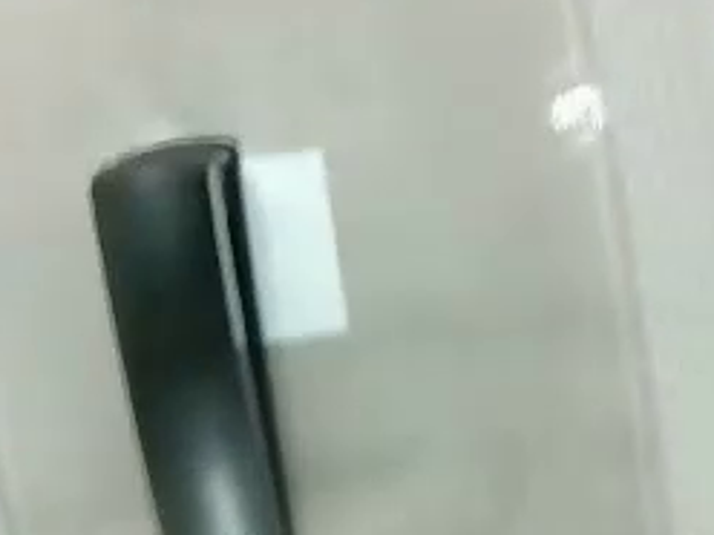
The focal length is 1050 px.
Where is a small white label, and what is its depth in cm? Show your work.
Position in the image: (286, 182)
Endpoints: (279, 154), (306, 336)
Apparent size = √((306 - 279)² + (336 - 154)²) = 184 px
Real size ≈ 5.0 cm
Depth = focal length · real size / apparent size = 1050 · 5.0 / 184 = 28.5 cm
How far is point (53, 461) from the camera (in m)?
0.29
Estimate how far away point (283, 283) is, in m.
0.28
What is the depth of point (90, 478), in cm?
29.4
